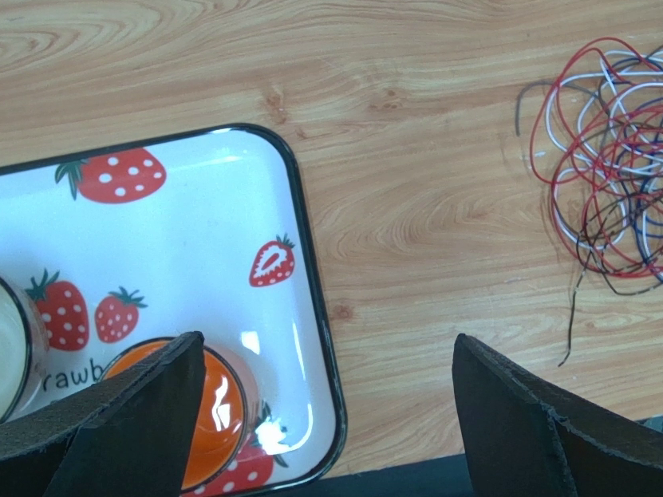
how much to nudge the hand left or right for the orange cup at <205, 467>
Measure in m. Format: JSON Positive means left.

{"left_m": 0.069}

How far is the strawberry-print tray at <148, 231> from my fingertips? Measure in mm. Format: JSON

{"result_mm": 282}

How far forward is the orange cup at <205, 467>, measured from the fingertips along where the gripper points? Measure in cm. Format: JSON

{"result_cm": 2.3}

